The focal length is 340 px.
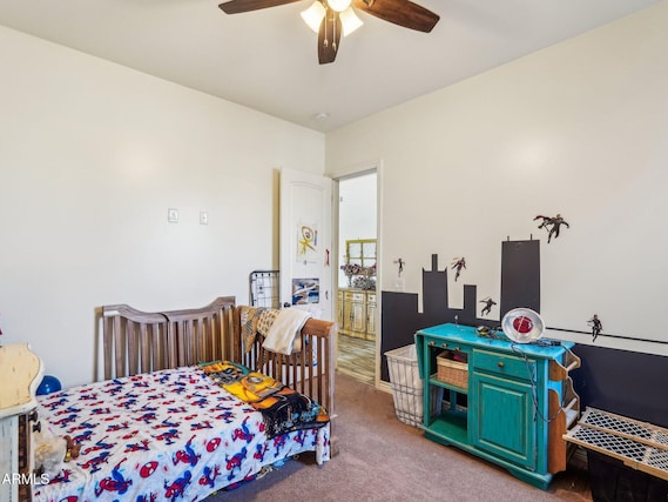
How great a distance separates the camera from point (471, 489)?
73.2 inches

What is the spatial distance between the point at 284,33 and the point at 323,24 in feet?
1.86

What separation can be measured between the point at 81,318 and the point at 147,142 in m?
1.36

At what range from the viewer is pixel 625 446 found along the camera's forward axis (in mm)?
1677

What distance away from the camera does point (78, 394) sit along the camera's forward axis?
2130mm

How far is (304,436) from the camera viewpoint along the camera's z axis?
2.05 m

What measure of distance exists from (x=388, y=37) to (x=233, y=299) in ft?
7.80

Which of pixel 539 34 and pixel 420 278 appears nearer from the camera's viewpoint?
pixel 539 34

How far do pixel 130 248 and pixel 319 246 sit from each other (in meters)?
1.75

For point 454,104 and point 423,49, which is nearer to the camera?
point 423,49

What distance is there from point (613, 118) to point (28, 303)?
12.4ft

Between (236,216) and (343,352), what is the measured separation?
2.40 metres

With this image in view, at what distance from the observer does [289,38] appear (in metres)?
2.21

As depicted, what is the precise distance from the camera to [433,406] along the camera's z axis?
253 cm

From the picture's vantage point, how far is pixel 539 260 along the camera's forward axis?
230cm

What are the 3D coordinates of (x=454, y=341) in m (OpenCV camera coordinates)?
(0.80, 0.60, 2.26)

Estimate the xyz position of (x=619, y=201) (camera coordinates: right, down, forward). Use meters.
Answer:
(1.68, -0.29, 1.99)

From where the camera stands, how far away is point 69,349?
236cm

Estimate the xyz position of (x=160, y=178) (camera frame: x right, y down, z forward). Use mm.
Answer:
(-1377, -576, 2765)

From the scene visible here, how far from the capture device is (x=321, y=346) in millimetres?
2320

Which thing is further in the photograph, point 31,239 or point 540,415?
point 31,239

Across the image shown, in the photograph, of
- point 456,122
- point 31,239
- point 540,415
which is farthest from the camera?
point 456,122

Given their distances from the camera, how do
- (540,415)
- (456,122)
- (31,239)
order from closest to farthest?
(540,415)
(31,239)
(456,122)
